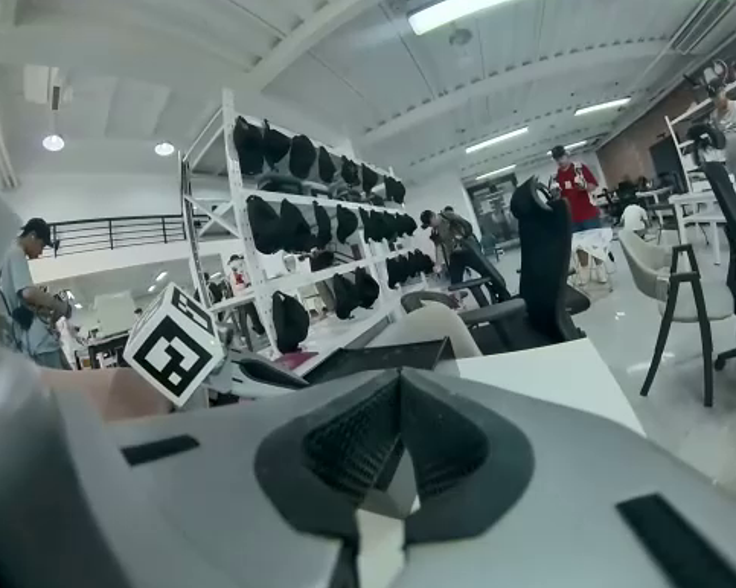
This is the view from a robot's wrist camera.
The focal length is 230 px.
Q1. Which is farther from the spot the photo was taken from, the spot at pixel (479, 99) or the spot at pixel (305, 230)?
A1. the spot at pixel (479, 99)

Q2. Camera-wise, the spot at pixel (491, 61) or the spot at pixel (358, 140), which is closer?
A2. the spot at pixel (491, 61)

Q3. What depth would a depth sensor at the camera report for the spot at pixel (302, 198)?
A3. 1.13 metres

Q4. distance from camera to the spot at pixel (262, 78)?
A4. 1.32 metres

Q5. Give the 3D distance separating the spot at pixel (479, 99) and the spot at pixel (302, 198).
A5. 3.05 metres

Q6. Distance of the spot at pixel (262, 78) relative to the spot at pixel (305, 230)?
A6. 1.55 metres

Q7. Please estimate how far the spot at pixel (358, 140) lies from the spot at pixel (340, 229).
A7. 2.39 metres

